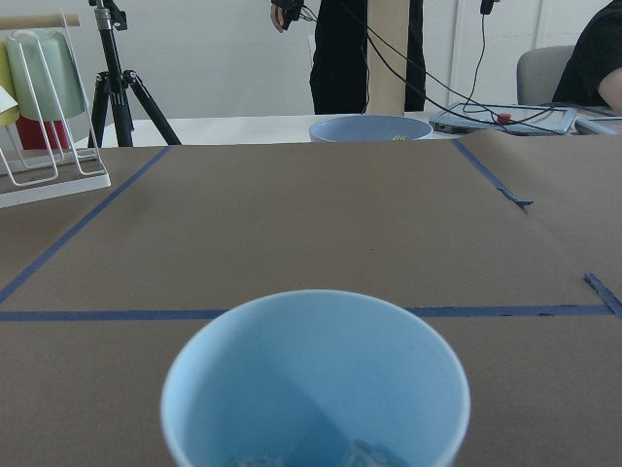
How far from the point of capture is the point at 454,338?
25.7 centimetres

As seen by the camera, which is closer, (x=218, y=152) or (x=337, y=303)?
(x=337, y=303)

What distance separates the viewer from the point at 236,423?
0.148 meters

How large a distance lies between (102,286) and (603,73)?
1.311m

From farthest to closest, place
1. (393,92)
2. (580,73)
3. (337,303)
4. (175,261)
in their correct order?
1. (580,73)
2. (393,92)
3. (175,261)
4. (337,303)

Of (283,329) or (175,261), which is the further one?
(175,261)

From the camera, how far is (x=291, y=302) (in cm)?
14.6

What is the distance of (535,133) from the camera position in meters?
0.942

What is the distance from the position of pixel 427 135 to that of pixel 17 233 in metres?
0.527

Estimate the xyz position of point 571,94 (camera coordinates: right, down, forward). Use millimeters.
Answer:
(755, -409, 1306)

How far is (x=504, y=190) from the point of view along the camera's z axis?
45.2 cm

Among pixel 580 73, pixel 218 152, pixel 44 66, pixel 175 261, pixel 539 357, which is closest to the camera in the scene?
pixel 539 357

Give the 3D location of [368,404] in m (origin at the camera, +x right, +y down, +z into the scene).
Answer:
(0.019, 0.055, 0.149)

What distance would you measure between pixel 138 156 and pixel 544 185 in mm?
493

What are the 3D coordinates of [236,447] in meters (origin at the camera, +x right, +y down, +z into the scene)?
(-0.025, 0.069, 0.149)

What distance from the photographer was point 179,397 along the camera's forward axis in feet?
0.414

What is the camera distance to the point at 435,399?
126 mm

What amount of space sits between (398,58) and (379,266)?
0.943 meters

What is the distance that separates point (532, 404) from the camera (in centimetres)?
21.3

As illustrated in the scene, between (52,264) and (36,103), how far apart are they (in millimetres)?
219

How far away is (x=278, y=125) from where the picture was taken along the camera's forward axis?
118.4cm

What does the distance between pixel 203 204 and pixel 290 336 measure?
0.319 metres

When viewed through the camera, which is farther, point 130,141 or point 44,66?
point 130,141
